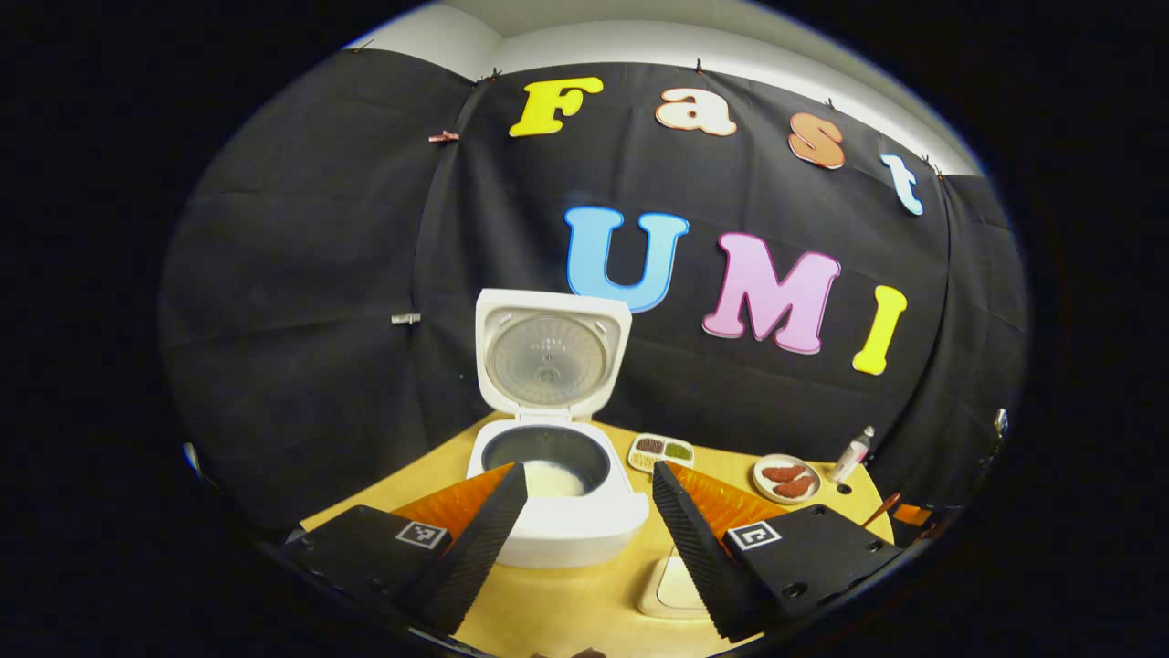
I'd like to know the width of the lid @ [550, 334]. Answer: 24.2 cm
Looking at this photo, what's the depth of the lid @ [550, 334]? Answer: 45.3 cm
